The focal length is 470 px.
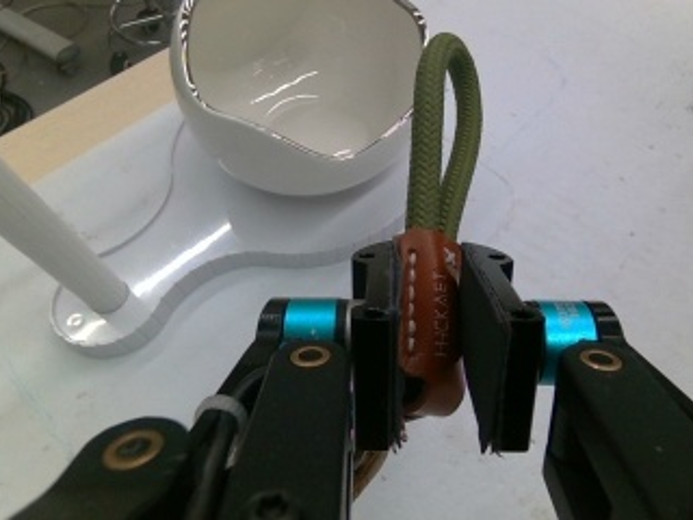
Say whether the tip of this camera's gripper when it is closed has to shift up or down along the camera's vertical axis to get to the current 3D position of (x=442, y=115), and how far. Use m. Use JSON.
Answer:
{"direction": "up", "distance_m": 0.047}

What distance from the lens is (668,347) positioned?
0.800ft

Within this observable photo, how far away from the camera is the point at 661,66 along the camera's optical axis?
14.24 inches

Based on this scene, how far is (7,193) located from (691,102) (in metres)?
0.43

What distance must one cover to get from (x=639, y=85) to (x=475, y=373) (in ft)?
1.21

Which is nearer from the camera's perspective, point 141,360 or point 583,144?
point 141,360

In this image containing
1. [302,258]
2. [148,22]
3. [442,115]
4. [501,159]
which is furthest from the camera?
[148,22]

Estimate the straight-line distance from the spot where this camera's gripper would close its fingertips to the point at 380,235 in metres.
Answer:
0.17

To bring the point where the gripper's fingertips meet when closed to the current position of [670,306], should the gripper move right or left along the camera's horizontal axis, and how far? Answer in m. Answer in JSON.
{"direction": "right", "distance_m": 0.168}

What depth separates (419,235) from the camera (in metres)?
0.12

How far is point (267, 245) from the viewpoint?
27.2 centimetres

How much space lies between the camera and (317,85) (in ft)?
1.00

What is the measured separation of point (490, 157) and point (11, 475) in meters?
0.32

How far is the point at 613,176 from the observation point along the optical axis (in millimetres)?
306

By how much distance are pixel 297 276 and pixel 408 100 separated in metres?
0.12

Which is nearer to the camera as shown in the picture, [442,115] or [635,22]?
[442,115]

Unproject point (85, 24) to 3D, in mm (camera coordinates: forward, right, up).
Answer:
(1489, -791, 716)

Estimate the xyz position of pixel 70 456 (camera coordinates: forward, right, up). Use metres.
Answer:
(0.233, -0.131, -0.093)

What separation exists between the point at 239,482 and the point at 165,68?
411mm

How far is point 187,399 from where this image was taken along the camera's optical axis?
0.24 metres

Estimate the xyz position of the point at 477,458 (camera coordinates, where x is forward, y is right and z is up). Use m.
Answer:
(0.221, 0.063, -0.096)

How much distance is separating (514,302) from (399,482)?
17.0 cm

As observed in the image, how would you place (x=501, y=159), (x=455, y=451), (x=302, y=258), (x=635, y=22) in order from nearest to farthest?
1. (x=455, y=451)
2. (x=302, y=258)
3. (x=501, y=159)
4. (x=635, y=22)

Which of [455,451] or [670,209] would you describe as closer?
[455,451]

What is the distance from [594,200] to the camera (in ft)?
0.97

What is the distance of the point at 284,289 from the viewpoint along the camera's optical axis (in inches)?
10.73

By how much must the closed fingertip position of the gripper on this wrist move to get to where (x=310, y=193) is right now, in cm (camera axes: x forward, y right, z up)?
(14.3, -3.7, 4.3)
